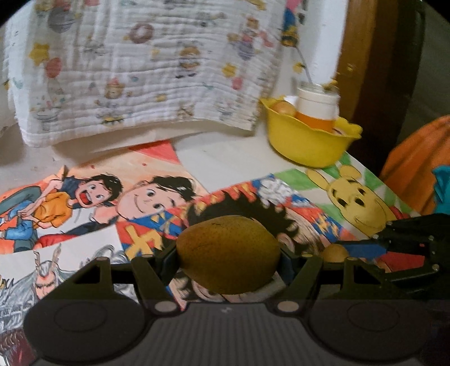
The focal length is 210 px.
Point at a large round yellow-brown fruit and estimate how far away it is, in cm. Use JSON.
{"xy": [230, 254], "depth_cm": 11.6}
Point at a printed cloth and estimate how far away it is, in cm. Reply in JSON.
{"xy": [88, 67], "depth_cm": 19.0}
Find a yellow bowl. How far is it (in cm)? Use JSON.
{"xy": [313, 147], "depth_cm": 34.6}
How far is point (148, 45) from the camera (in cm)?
22.6
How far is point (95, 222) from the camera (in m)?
0.232
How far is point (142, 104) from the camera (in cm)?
28.0
